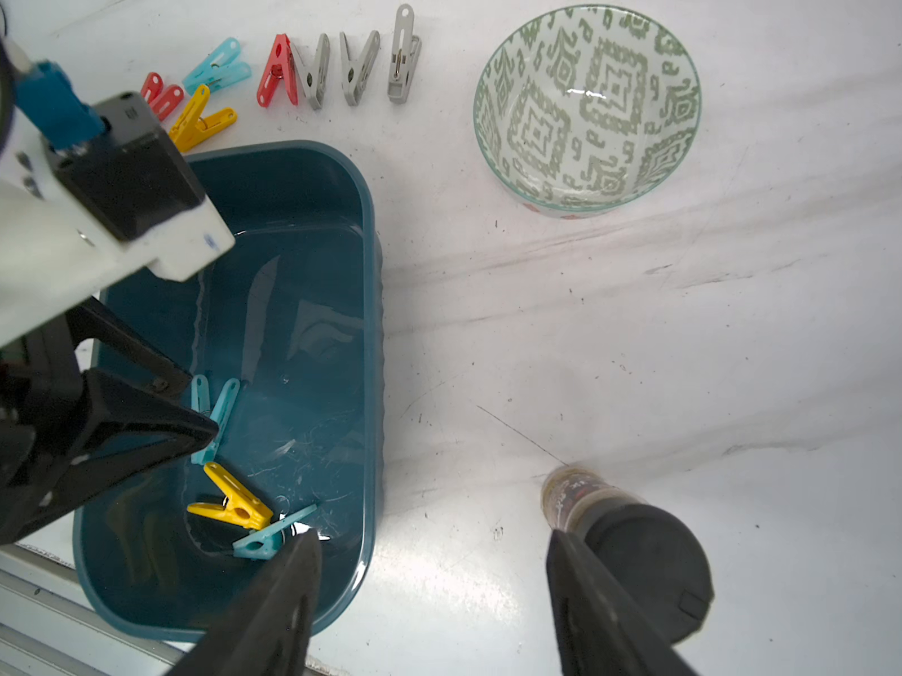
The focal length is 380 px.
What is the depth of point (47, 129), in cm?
10.4
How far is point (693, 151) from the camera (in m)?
0.253
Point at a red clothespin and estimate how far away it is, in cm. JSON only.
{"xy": [280, 64], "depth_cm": 30.0}
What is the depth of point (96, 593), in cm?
19.1
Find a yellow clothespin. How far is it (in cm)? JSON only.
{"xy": [242, 510], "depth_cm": 24.8}
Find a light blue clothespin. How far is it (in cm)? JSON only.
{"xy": [257, 545], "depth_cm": 24.3}
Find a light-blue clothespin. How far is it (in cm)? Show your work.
Position in the image: (216, 74)
Edge pixels: (182, 83), (236, 58)
Span in the image = √((236 − 182)² + (83 − 58)²) = 60 px
True span ≈ 4.9 cm
Depth = focal length × true span / span in the image = 380 × 4.9 / 60 = 31.0 cm
